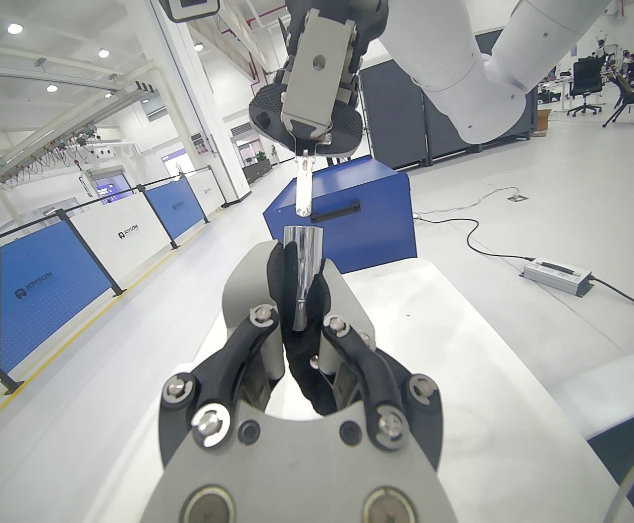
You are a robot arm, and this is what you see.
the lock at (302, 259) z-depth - 12cm
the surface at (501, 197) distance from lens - 214cm
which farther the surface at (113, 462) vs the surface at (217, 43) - the surface at (217, 43)
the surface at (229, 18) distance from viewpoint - 454cm
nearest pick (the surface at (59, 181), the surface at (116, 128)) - the surface at (59, 181)
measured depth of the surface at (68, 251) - 275cm
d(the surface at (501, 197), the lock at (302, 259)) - 281cm
